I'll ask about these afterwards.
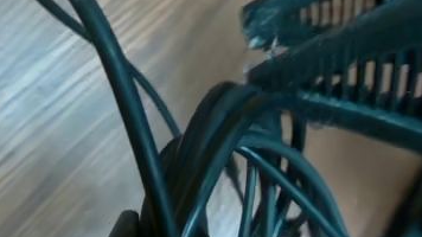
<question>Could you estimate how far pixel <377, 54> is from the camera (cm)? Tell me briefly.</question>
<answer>Around 11.8 cm.</answer>
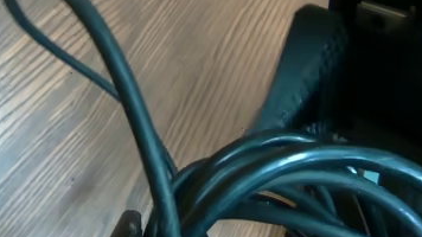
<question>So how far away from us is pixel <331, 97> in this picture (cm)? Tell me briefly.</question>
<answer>It's about 16.3 cm away.</answer>
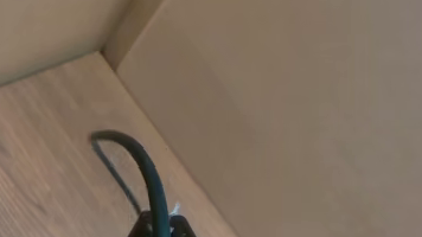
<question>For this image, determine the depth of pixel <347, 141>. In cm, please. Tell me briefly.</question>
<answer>The depth is 51.4 cm.</answer>
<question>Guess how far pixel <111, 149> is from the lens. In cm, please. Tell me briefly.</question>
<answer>It's roughly 66.1 cm from the lens.</answer>
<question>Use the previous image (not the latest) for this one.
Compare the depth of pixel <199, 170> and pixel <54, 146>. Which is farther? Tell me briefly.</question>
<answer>It's pixel <54, 146>.</answer>
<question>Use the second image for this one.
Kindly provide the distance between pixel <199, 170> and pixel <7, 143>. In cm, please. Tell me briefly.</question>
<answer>Estimated: 27.6 cm.</answer>
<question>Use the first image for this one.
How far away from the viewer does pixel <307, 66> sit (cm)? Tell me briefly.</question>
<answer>Estimated at 12.4 cm.</answer>
